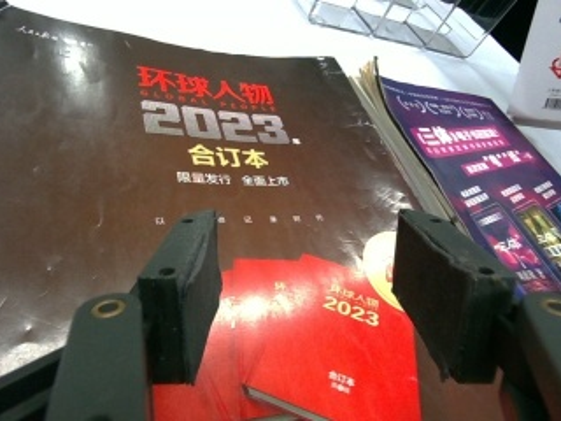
Is there a dark magazine in this image? Write 1 for yes and 0 for no. 1
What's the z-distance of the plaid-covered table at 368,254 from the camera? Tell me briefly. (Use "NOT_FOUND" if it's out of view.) NOT_FOUND
